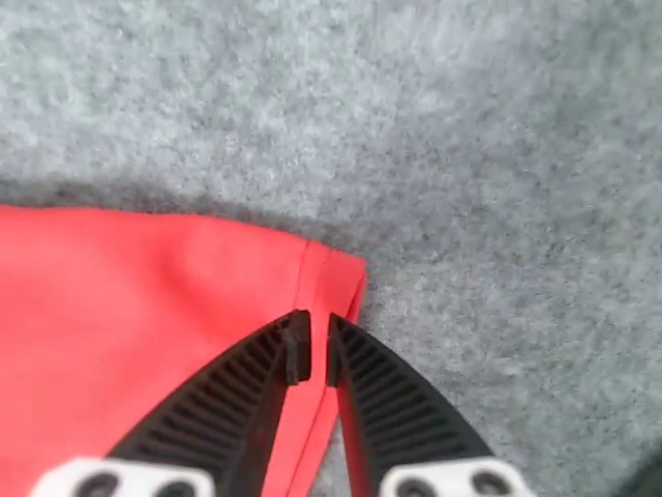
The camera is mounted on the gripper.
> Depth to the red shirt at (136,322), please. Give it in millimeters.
142 mm
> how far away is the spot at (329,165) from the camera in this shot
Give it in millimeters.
136 mm
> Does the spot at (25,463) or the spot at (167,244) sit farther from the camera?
The spot at (25,463)
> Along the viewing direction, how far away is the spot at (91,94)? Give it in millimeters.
129 mm
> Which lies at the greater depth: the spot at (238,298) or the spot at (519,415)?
The spot at (519,415)
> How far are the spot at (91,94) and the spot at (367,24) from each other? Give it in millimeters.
78 mm
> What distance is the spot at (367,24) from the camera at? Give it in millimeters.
126 mm
